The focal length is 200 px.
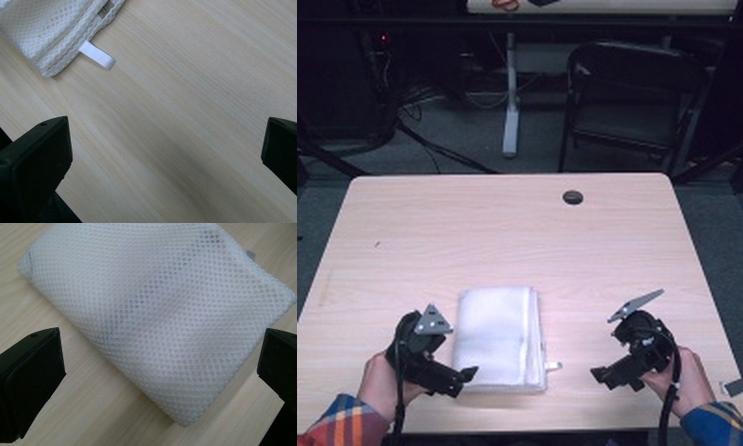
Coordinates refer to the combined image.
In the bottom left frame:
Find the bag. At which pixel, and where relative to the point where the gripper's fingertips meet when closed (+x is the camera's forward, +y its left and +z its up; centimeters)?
[162, 314], offset (3.7, 0.0, 1.7)

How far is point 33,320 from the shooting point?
0.18 meters

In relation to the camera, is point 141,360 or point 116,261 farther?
point 116,261

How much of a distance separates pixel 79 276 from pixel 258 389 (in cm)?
17.6

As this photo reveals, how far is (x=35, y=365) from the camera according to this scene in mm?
71

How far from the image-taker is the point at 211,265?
0.15m

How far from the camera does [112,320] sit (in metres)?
0.15

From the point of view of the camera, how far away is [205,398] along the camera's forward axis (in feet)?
0.43

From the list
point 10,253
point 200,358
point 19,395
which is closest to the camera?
point 19,395

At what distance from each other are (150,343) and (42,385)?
81mm

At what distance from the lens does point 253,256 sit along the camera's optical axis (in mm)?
217

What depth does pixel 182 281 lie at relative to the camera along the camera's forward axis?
0.15 meters

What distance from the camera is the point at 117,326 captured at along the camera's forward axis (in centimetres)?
14.7

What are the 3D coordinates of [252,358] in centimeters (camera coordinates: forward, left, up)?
(18.1, -9.3, -2.2)

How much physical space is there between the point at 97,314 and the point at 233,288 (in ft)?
0.34

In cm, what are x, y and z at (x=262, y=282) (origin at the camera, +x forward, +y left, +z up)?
(14.8, -8.4, 3.9)

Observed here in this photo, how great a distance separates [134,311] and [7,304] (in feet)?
0.41

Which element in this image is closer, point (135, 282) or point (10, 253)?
point (135, 282)
